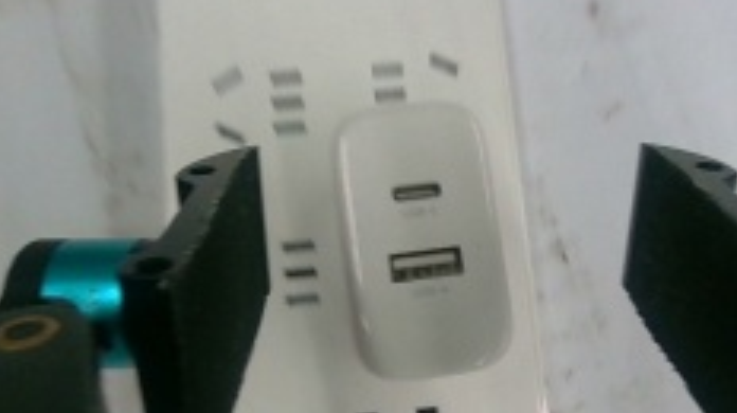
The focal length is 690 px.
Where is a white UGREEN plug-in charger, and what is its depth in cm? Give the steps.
Location: (414, 182)
Edge pixels: (404, 105), (439, 373)
Span in the image = √((439 - 404)² + (373 - 105)²) = 270 px
Actual span ≈ 6.6 cm
Depth = focal length · actual span / span in the image = 690 · 6.6 / 270 = 16.9 cm
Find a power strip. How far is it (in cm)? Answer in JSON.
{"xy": [335, 39], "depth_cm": 17.3}
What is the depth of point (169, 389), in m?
0.078
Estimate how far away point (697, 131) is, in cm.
20.5
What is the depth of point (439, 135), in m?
0.171
